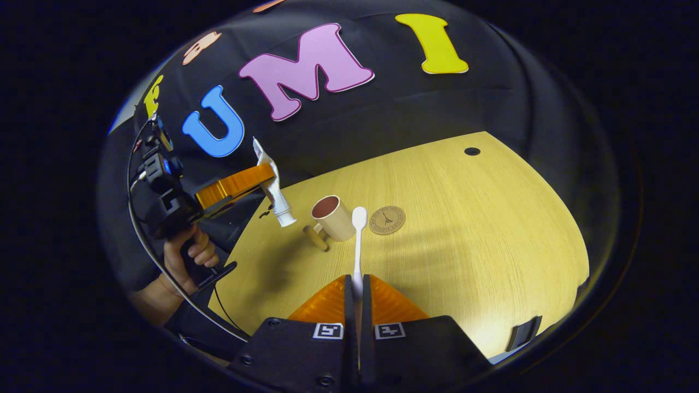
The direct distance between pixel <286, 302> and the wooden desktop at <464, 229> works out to 432mm.
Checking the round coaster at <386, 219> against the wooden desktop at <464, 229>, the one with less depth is the wooden desktop.
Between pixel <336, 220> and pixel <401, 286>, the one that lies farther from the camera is pixel <336, 220>.
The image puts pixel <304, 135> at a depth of 569mm.
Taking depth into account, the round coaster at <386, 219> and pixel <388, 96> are 424mm apart.
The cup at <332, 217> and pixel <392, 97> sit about 451mm from each other.
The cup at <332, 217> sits 358mm from the camera.
